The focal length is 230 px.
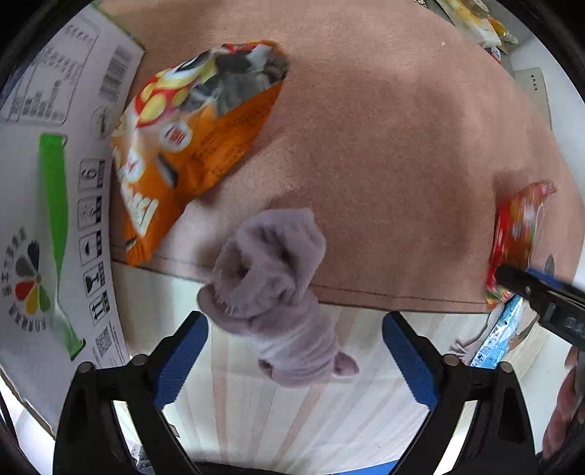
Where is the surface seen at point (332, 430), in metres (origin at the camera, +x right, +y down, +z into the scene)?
(0.060, 0.279, 0.253)

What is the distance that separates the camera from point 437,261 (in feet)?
0.54

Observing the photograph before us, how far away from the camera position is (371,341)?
7.39 inches

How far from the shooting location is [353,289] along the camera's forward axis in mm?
166

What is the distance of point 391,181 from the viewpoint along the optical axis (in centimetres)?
14.2

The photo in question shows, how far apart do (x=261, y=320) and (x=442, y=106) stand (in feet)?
0.67

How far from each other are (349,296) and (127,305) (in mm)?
195

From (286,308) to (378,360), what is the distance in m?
0.15

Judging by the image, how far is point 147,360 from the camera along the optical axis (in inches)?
2.52

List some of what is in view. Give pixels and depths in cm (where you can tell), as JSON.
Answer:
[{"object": "rolled lilac sock", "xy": [277, 292], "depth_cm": 11.3}, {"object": "large white cardboard box", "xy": [55, 182]}, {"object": "pale wooden floor", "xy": [311, 420], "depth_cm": 23.3}, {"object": "orange snack bag", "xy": [190, 145], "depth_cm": 9.2}, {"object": "pinkish-brown mat", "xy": [384, 154], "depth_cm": 13.5}, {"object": "packet", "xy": [516, 238]}]

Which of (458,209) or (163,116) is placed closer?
(163,116)

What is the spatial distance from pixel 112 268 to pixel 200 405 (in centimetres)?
19.2

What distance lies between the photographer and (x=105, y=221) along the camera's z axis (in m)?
0.12

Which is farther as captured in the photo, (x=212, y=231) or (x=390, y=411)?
(x=390, y=411)

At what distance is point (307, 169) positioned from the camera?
0.14 meters

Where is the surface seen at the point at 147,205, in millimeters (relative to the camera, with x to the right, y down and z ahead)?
(-67, -19, 87)

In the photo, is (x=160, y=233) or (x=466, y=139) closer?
(x=160, y=233)

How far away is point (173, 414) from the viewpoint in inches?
8.72
